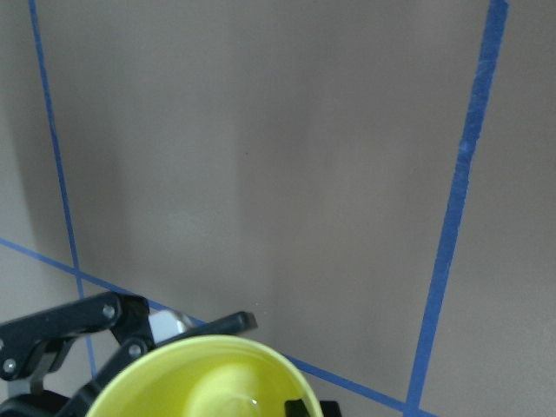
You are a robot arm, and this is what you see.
### Checking: how far is the spot at pixel (200, 313) from my camera right now?
A) 40.1 centimetres B) 80.0 centimetres C) 159.9 centimetres D) 319.5 centimetres
A

### Find the difference in distance from the camera, the spot at pixel (46, 46) versus the spot at pixel (205, 22).
A) 8.9 centimetres B) 15.3 centimetres
A

### Say which is nearer to the lens: the spot at pixel (215, 178) or the spot at pixel (314, 152).
A) the spot at pixel (314, 152) B) the spot at pixel (215, 178)
A

### From this vantage point, how far off is the spot at pixel (380, 140)?
A) 14.4 centimetres B) 26.1 centimetres
B

### Depth to the spot at pixel (473, 393), please.
A) 5.4 centimetres B) 16.3 centimetres C) 9.4 centimetres D) 28.5 centimetres
D

